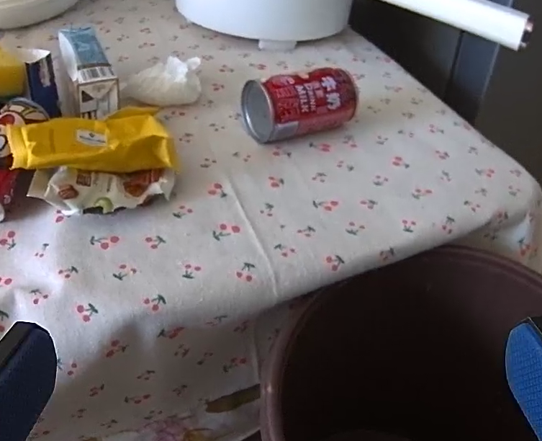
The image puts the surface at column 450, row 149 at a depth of forty-three centimetres.
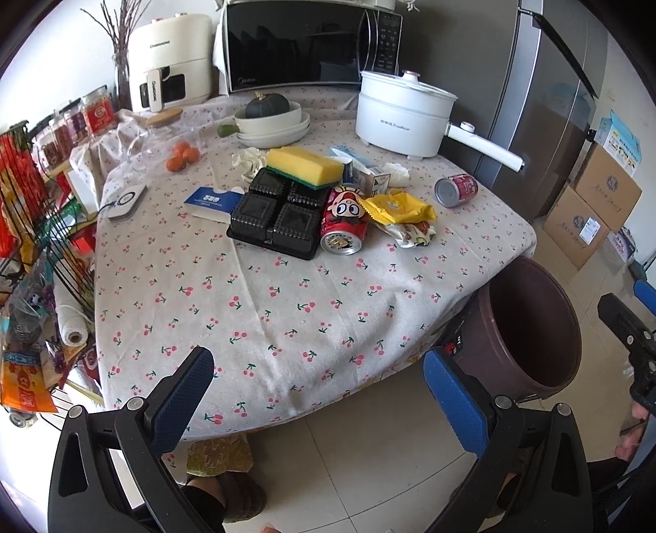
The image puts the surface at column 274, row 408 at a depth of twenty-two centimetres.
